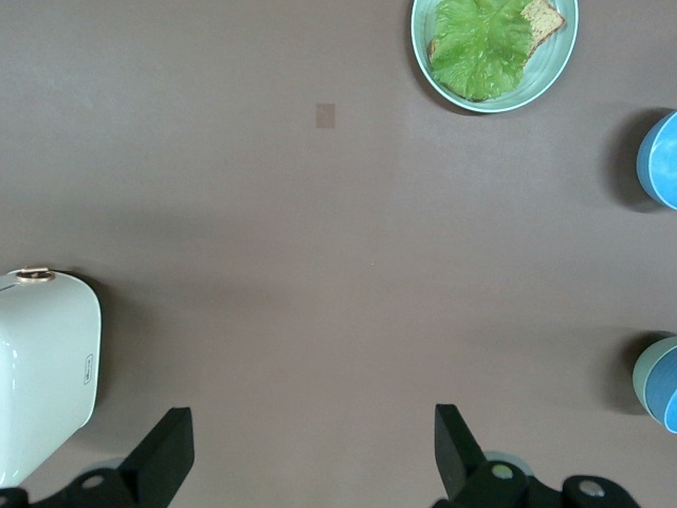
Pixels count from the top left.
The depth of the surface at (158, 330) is 22.4 inches.
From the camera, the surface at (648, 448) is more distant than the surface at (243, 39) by 4.9 inches.
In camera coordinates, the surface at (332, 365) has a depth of 23.0 inches.
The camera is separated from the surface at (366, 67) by 19.9 inches.
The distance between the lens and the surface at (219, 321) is 22.3 inches.
